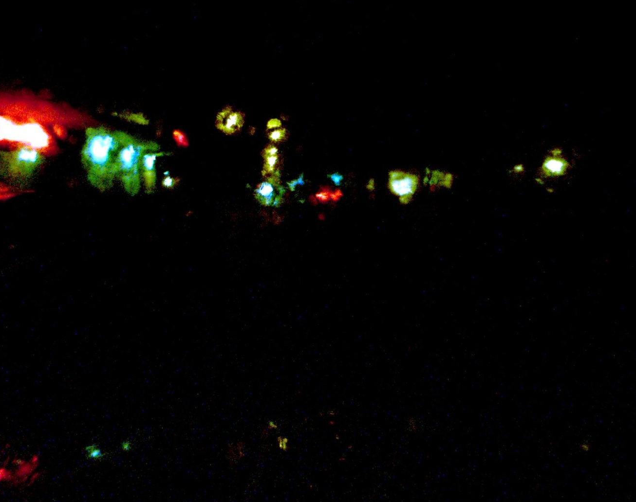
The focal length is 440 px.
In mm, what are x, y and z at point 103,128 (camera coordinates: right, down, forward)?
(-7311, -4129, 13864)

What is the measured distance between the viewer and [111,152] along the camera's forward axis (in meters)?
18.5

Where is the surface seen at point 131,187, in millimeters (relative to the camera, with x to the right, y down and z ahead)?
(-9779, -3296, 21772)

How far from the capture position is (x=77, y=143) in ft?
50.1

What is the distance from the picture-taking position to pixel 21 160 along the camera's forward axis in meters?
13.2

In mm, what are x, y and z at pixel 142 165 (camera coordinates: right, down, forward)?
(-10024, -4852, 23670)

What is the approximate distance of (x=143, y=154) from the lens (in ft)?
74.8

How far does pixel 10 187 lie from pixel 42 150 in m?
1.48

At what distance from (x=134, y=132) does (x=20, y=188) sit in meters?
4.42

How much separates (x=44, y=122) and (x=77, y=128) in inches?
60.0

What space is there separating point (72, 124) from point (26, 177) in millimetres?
2250

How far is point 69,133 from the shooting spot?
14.3 metres

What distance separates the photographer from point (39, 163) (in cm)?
1345

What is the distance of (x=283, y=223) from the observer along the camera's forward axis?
66.8ft

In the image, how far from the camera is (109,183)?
61.1 ft

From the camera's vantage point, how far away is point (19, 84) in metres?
9.67
